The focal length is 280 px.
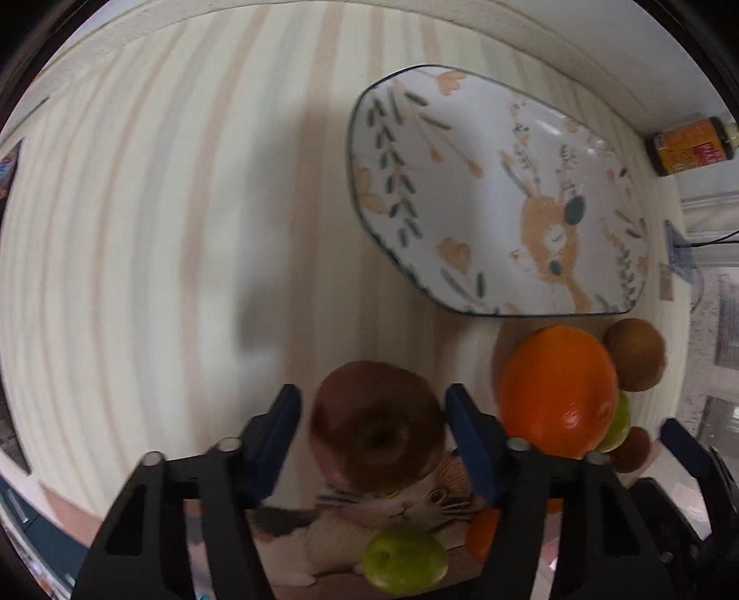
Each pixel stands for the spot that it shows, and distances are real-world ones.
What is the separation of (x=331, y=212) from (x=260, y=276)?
51 mm

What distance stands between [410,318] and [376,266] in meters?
0.03

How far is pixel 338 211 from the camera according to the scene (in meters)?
0.14

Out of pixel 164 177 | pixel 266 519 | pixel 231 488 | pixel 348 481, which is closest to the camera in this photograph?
pixel 231 488

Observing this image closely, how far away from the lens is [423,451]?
0.10m

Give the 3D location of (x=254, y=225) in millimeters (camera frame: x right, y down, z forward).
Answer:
(-63, -47, 137)

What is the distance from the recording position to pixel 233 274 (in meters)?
0.14

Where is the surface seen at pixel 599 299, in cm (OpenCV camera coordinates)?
(16.9, -1.0, 16.1)

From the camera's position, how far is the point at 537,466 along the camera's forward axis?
0.206 feet

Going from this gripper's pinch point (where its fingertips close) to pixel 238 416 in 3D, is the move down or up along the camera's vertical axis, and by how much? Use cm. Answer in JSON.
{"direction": "down", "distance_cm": 2.4}

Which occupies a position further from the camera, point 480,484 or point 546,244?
point 546,244

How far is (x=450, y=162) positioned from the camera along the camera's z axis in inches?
5.77

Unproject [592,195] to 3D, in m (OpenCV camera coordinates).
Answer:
(0.189, -0.101, 0.172)

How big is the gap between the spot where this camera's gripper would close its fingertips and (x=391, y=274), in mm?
61

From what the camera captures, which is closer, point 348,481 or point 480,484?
point 480,484

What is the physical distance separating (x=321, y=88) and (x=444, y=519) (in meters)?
0.32

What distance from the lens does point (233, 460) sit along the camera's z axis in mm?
68

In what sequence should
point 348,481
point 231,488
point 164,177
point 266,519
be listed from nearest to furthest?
point 231,488, point 348,481, point 164,177, point 266,519

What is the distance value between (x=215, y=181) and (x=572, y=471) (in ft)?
0.68

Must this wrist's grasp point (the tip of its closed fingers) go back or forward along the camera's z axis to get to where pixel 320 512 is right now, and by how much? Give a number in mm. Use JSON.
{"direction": "forward", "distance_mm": 22}

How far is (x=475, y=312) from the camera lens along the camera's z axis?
13.1cm

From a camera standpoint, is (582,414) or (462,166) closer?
(582,414)

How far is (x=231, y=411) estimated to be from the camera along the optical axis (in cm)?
14.0

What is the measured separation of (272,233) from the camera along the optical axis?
139 millimetres

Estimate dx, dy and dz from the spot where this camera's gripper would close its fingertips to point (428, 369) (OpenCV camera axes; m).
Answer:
(0.033, -0.003, 0.028)

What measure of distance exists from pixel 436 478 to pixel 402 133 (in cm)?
21.7

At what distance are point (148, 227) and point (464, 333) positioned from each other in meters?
0.20
